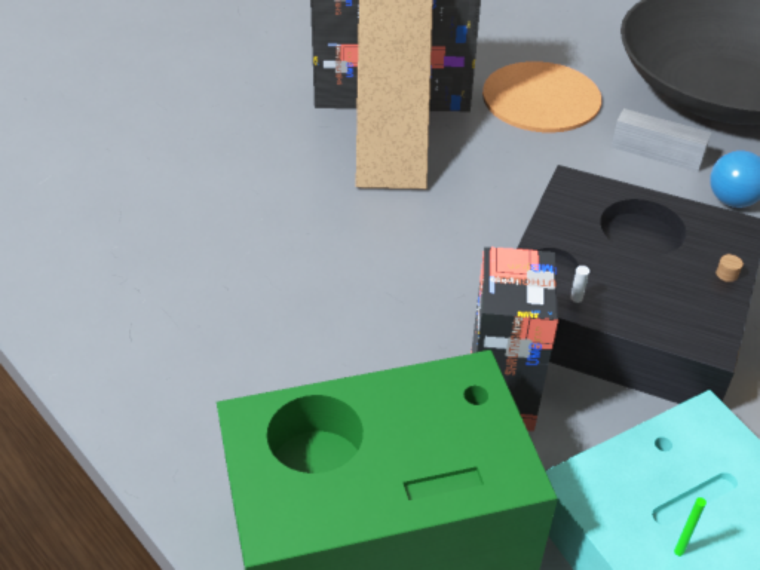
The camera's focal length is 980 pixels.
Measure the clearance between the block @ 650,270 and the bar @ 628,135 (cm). 8cm
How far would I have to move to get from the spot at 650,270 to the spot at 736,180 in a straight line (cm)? 13cm
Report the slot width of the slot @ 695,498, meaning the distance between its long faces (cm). 1cm
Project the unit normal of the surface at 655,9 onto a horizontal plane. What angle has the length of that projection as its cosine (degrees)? 33 deg
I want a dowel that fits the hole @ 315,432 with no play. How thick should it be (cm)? 5cm
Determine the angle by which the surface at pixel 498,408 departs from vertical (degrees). 90 deg
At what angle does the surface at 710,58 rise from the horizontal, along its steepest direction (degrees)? 2 deg
